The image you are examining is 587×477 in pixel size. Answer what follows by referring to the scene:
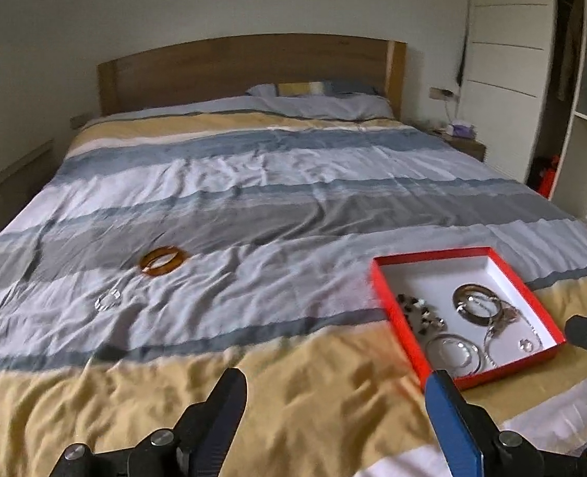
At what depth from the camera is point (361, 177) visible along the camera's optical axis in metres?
0.793

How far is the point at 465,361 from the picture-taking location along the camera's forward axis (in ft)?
1.008

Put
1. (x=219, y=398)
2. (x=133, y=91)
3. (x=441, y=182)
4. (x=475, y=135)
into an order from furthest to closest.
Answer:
(x=475, y=135), (x=133, y=91), (x=441, y=182), (x=219, y=398)

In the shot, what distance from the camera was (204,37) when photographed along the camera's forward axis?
155.3 centimetres

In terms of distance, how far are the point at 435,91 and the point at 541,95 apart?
802 mm

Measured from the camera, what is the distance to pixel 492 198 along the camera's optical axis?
27.57 inches

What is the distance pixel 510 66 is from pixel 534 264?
1.644 m

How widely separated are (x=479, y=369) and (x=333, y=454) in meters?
0.199

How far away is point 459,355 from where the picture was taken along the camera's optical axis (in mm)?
317

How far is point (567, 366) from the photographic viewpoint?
267 mm

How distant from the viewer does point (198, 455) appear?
68mm

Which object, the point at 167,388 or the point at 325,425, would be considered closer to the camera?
the point at 325,425

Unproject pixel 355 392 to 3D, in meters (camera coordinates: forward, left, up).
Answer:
(0.272, -0.056, -0.143)

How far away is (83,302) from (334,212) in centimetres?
46.7

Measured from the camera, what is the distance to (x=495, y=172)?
2.901 ft

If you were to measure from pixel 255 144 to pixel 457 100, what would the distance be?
1.663 metres

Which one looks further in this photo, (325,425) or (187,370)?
(187,370)

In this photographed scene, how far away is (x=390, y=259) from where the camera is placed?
1.393ft

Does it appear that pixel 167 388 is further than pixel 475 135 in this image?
No

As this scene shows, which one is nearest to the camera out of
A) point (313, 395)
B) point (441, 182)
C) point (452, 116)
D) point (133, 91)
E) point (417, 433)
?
point (417, 433)

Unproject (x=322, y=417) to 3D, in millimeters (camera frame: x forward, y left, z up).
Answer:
(244, -22, -152)

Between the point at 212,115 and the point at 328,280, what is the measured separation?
4.093ft

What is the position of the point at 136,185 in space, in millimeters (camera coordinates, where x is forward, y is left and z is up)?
(814, 437, 159)
